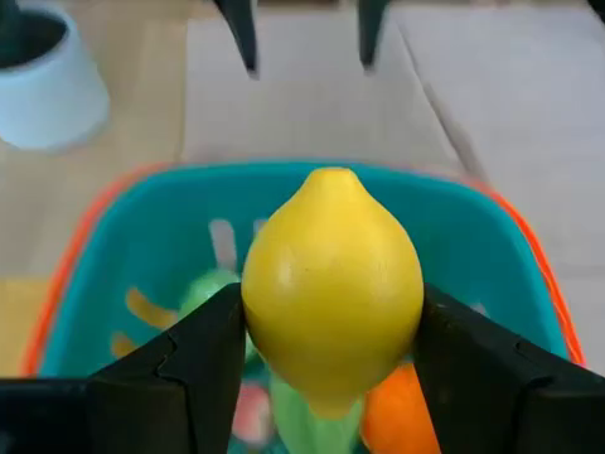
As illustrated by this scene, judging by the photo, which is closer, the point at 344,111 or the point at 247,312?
the point at 247,312

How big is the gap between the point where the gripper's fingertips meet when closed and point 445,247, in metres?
0.149

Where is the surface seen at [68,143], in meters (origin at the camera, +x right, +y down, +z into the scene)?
(-0.196, -0.070, 0.336)

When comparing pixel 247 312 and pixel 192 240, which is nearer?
pixel 247 312

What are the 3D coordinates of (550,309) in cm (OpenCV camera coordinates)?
(11.2, 3.8, 18.6)

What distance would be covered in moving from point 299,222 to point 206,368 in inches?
1.55

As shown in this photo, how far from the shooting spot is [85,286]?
0.181 metres

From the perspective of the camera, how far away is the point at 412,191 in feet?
0.695

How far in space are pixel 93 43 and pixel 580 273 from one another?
0.483m

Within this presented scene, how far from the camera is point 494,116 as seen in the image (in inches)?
15.02

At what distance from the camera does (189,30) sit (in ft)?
1.402

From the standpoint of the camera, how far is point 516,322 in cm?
20.4

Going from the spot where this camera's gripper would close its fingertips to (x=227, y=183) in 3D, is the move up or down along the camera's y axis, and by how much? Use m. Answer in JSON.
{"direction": "up", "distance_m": 0.043}

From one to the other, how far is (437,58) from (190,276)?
34.0 centimetres

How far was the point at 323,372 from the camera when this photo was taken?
3.64 inches

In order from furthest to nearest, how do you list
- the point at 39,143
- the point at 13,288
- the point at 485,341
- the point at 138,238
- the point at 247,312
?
the point at 39,143, the point at 13,288, the point at 138,238, the point at 247,312, the point at 485,341

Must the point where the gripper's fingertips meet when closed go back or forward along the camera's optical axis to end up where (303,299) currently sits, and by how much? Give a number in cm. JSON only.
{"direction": "back", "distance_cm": 2.2}

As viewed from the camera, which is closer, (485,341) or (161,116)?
(485,341)

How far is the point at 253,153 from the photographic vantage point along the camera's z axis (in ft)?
1.128

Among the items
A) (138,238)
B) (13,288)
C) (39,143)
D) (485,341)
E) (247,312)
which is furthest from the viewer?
(39,143)

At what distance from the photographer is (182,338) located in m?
0.071

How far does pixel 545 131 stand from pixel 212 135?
0.300 m

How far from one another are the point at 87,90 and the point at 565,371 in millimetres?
371

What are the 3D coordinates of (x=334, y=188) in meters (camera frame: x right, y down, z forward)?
(0.007, -0.009, 0.095)

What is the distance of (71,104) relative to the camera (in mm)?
319

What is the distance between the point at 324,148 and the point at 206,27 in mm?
209

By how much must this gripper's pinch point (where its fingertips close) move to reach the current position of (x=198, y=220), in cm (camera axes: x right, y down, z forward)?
(-6.5, -2.4, 11.5)
